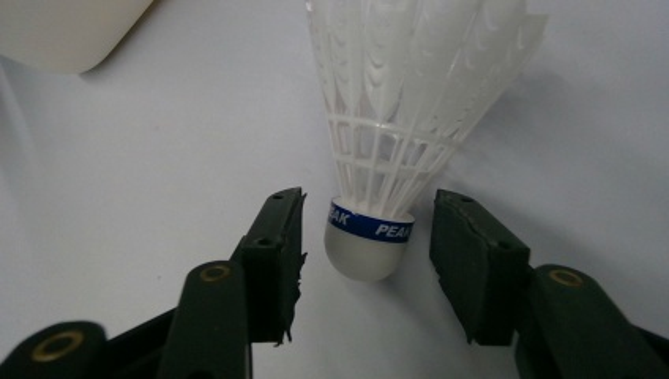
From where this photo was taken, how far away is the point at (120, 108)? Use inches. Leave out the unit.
7.2
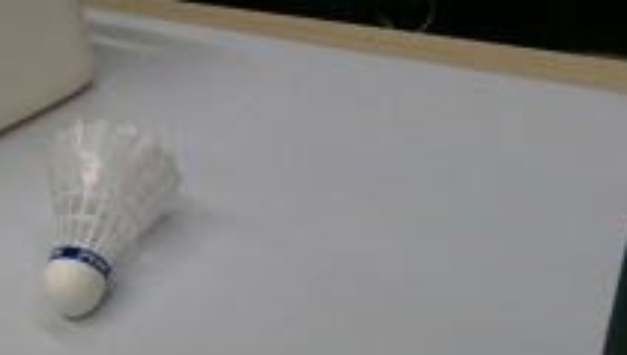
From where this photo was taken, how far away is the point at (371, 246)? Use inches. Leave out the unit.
11.1
